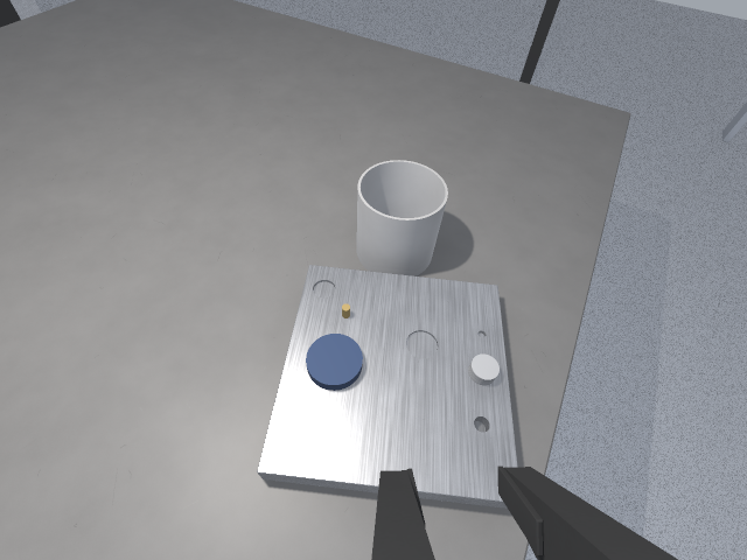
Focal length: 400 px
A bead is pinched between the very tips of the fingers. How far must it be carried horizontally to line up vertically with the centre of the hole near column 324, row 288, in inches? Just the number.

9.3

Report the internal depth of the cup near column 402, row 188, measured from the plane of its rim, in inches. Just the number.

3.7

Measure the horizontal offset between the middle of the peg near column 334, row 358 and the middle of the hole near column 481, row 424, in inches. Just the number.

5.5

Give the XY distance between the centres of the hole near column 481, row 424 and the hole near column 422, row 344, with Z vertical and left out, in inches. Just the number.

3.5

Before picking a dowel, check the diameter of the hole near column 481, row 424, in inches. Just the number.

0.5

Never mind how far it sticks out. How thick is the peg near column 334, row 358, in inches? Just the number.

2.0

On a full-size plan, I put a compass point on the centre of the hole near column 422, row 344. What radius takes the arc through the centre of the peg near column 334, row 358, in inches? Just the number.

3.4

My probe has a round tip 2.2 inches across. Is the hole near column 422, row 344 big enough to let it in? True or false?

false

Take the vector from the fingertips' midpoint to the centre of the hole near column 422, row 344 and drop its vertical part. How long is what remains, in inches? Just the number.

6.7

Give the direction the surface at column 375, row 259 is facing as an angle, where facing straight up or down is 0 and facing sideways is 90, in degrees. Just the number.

90

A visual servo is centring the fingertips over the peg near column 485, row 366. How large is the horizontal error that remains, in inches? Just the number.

6.6

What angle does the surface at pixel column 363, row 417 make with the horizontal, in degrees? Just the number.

0

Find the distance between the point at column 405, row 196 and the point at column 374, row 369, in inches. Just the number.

8.6

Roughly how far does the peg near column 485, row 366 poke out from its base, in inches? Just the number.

0.5

